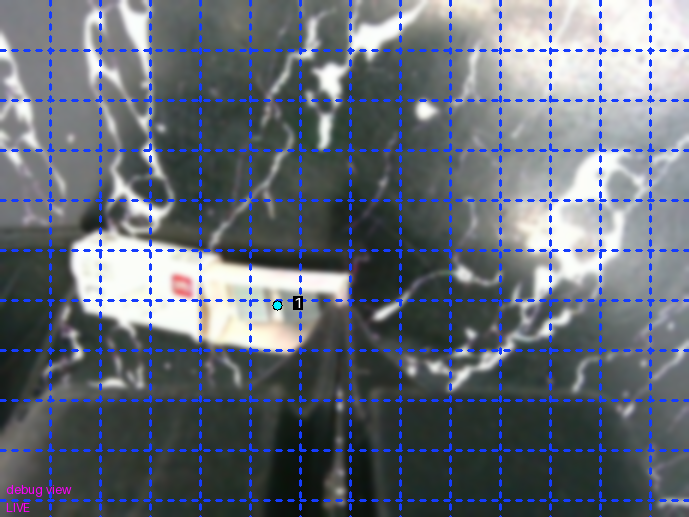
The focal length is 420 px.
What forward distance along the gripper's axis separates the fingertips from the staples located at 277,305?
approximately 9 mm

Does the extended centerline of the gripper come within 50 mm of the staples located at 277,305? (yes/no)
yes

